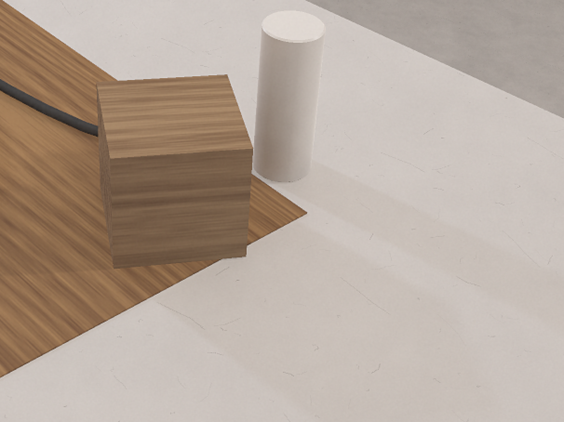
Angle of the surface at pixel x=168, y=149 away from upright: 89°
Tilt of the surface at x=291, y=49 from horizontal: 90°
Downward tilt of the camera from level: 38°
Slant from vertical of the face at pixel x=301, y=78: 0°
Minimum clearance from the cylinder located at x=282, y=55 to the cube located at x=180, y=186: 0.017 metres
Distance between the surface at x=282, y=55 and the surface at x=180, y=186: 0.078 metres
